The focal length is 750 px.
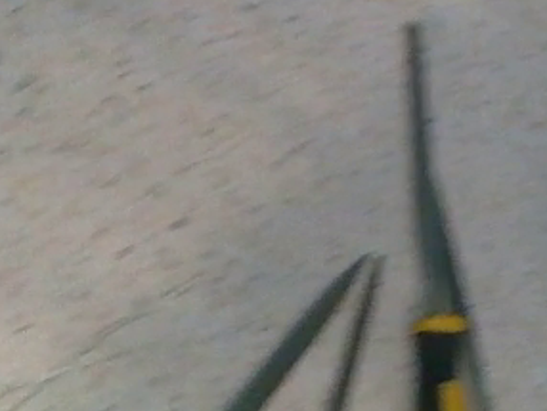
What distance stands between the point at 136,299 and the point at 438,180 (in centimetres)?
12.3

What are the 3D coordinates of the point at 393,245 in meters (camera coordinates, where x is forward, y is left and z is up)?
(0.262, -0.043, -0.014)

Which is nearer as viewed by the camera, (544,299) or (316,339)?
(316,339)

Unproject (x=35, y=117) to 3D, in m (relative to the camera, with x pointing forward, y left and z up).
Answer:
(0.222, 0.068, 0.025)

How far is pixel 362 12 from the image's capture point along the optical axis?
0.283m

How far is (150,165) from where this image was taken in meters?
0.233

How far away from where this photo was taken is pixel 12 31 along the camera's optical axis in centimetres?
22.6

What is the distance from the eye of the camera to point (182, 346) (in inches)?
8.72

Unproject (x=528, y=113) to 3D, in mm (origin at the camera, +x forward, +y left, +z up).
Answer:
(307, -107, 38)

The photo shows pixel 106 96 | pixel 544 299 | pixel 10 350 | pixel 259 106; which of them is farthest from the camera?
pixel 544 299

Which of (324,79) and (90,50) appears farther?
(324,79)

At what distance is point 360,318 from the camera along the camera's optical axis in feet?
0.813

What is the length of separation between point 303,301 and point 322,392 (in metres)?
0.030

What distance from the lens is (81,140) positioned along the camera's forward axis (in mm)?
226

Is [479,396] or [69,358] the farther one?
[479,396]

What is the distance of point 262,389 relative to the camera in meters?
0.227

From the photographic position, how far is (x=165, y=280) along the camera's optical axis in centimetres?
22.5

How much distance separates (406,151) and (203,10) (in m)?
0.087

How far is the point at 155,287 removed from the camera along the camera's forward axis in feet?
0.732

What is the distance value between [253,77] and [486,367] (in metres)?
0.133

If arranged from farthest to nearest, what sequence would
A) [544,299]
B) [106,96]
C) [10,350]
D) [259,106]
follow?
[544,299] → [259,106] → [106,96] → [10,350]

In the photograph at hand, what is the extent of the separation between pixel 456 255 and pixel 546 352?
0.054 metres
